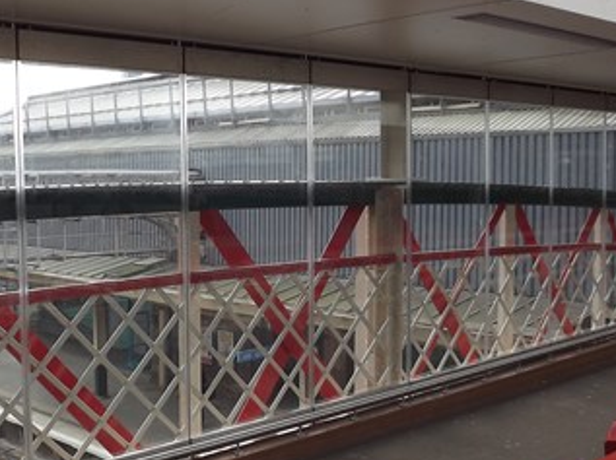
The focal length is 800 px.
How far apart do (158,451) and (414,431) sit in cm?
129

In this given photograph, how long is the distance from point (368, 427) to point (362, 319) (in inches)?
22.1

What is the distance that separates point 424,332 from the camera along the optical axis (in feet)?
14.8

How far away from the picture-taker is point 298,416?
10.8 ft

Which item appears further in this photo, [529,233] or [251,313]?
[529,233]

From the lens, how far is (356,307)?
12.6 ft

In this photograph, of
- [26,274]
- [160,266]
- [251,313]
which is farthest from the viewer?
[251,313]

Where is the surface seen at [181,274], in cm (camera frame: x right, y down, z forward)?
(-48, 17, 302)

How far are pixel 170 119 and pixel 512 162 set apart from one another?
2.32 metres

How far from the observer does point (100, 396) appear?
2988mm

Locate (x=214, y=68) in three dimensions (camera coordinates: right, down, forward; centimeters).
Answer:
(-36, -61, 302)

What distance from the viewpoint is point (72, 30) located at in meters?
2.59

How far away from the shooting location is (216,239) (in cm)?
330

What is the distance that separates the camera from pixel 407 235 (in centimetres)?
395

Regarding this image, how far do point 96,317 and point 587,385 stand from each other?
2.77m

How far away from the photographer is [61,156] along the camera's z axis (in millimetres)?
2621

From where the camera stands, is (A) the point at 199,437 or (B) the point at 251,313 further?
(B) the point at 251,313

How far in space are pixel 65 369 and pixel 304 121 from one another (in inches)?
55.8

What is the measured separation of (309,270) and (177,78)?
1.04 meters

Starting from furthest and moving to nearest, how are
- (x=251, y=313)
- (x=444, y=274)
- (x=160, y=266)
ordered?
(x=444, y=274) → (x=251, y=313) → (x=160, y=266)

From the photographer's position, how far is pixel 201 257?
10.3 ft

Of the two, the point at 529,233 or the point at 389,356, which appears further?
the point at 529,233

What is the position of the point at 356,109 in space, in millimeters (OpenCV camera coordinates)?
(213, -546, 3700)
